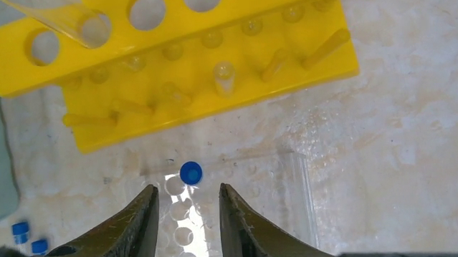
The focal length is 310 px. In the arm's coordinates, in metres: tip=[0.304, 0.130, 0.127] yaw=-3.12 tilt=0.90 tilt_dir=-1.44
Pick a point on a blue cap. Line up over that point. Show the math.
Blue cap: pixel (190, 172)
Where the gripper would land: (196, 186)
Gap right in the image: about -0.003 m
Gap up in the image: about 0.008 m
Image right, in the arm's axes = (cos(yaw), sin(yaw)) = (cos(-3.12), sin(-3.12)) = (-1.000, -0.022)
Image up, in the arm's axes = (-sin(yaw), cos(yaw)) = (0.022, -1.000)
Move = gap right * image right + gap up * image up = -0.003 * (-1.000, -0.022) + 0.008 * (0.022, -1.000) = (0.003, -0.008) m
New position = tip + move = (0.304, 0.130) + (0.003, -0.008) = (0.307, 0.122) m
Length of the move = sqrt(0.003^2 + (-0.008)^2) = 0.009 m
Lined up already (within 0.02 m)? 0.009 < 0.02, so yes
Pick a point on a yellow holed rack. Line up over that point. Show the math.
Yellow holed rack: pixel (143, 72)
Where the gripper would land: (196, 186)
Gap right in the image: about -0.051 m
Gap up in the image: about 0.083 m
Image right, in the arm's axes = (cos(yaw), sin(yaw)) = (cos(-3.12), sin(-3.12)) = (-1.000, -0.022)
Image up, in the arm's axes = (-sin(yaw), cos(yaw)) = (0.022, -1.000)
Move = gap right * image right + gap up * image up = -0.051 * (-1.000, -0.022) + 0.083 * (0.022, -1.000) = (0.053, -0.082) m
New position = tip + move = (0.304, 0.130) + (0.053, -0.082) = (0.357, 0.048) m
Length of the move = sqrt(0.053^2 + (-0.082)^2) = 0.098 m
Lined up already (within 0.02 m)? 0.098 >= 0.02, so no
